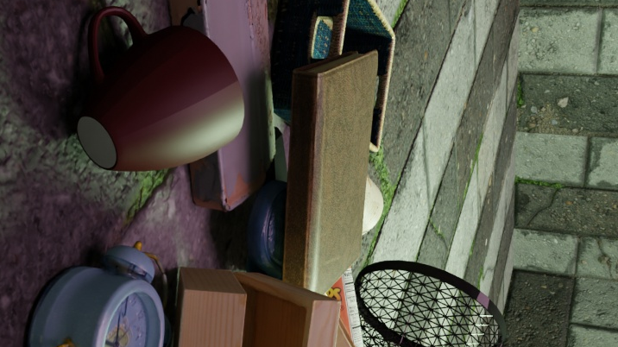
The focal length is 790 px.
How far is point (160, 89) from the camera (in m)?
0.462
